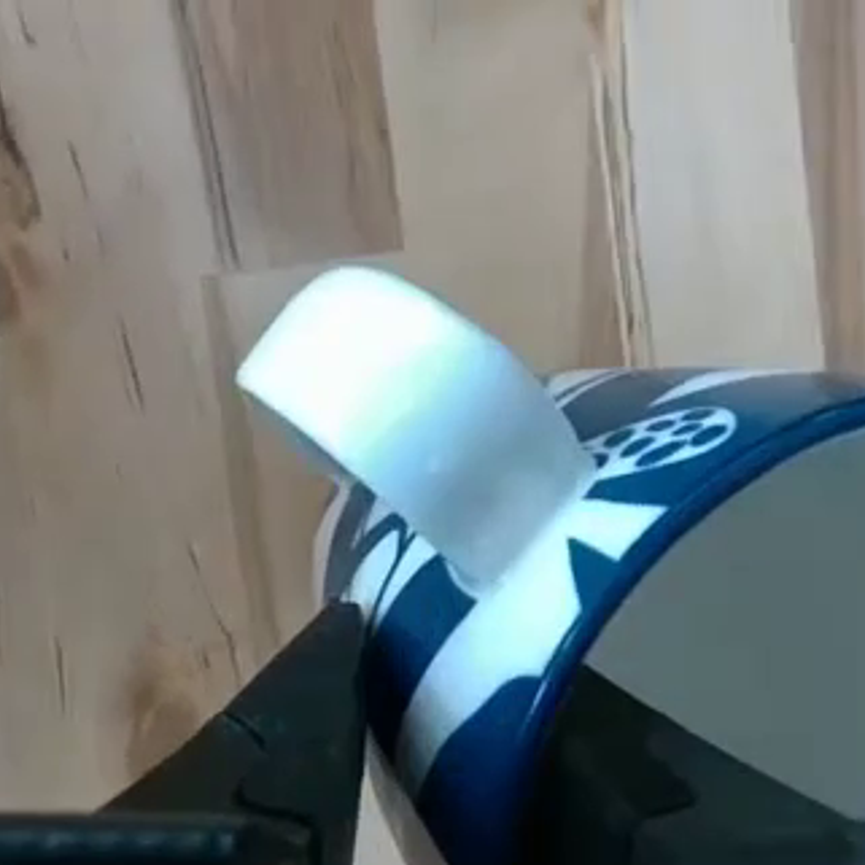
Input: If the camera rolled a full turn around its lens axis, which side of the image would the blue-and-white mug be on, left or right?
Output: right
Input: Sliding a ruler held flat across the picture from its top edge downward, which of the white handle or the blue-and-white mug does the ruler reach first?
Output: the white handle
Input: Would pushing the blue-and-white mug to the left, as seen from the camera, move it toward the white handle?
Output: yes
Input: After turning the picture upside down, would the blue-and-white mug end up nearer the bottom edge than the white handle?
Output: no
